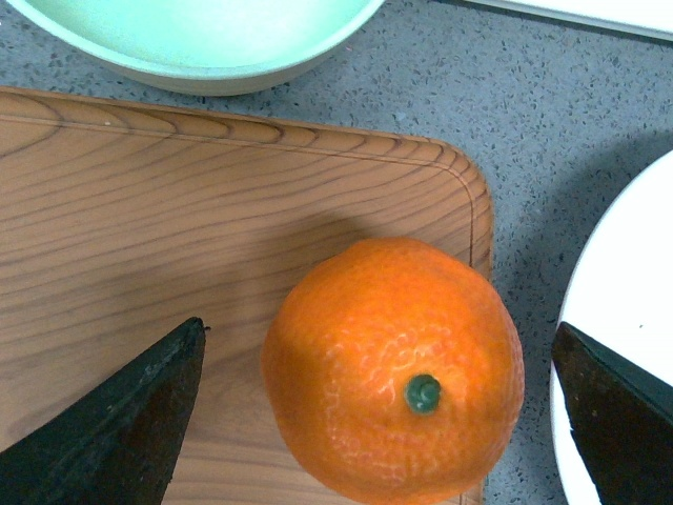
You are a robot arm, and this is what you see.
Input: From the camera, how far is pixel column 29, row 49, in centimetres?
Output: 15.4 cm
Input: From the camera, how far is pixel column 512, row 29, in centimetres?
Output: 19.8 cm
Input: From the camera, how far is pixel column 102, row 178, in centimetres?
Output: 14.8 cm
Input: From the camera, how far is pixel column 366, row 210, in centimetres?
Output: 16.8 cm
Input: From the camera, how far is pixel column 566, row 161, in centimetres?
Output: 20.0 cm
